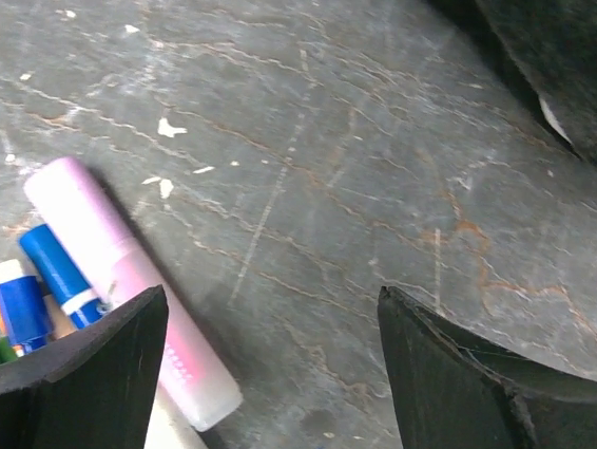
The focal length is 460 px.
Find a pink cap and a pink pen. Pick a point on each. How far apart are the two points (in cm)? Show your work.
Pink cap: at (82, 217), depth: about 17.2 cm
Pink pen: at (63, 190), depth: about 17.2 cm
Offset across the image: about 1.2 cm
Depth offset = 17.2 - 17.2 = 0.0 cm
Distance = sqrt(offset across the image^2 + depth offset^2) = sqrt(1.2^2 + 0.0^2) = 1.2 cm
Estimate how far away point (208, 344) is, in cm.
18.0
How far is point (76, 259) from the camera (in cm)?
17.3
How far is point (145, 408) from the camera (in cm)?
12.2
